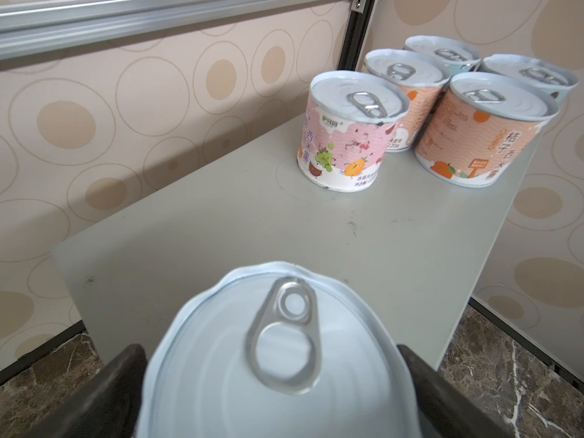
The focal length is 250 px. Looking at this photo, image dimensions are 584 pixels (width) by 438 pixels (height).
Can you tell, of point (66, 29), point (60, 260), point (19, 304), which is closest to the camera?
point (60, 260)

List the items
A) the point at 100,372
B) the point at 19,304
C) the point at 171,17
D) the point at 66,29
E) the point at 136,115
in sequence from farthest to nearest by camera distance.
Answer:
the point at 19,304
the point at 136,115
the point at 171,17
the point at 66,29
the point at 100,372

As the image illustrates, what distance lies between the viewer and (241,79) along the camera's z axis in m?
0.415

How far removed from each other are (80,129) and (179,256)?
0.884ft

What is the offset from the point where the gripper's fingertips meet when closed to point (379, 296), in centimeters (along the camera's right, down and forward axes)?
(6.4, -0.6, 6.4)

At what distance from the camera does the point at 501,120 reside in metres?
0.194

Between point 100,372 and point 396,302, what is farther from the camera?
point 396,302

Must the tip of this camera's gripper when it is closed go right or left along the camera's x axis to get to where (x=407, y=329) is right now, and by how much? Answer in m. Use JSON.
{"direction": "right", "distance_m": 0.075}

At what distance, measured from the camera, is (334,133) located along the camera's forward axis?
0.180 m

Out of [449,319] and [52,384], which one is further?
[52,384]

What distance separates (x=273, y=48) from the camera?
426 millimetres

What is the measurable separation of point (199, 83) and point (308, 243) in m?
0.324

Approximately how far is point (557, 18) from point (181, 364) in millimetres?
570

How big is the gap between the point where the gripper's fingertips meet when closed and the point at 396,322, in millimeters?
89

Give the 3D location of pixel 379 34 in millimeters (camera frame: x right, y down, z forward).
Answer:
(175, -351, 519)

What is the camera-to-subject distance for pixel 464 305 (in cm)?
16.2

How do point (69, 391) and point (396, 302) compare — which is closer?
point (396, 302)

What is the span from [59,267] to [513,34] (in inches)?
24.01

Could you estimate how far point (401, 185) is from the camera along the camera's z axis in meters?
0.227

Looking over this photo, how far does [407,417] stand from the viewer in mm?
71

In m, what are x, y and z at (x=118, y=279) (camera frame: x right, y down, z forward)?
(-0.106, 0.034, 0.139)

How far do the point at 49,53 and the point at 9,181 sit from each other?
15.2cm

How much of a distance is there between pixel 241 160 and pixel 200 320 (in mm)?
167

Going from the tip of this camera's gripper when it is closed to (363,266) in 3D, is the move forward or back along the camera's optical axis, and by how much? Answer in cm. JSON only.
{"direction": "forward", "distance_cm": 7.5}

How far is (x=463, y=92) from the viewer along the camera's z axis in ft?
0.703

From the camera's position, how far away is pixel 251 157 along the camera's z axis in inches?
8.88

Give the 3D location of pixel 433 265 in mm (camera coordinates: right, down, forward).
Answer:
(94, 30, 177)
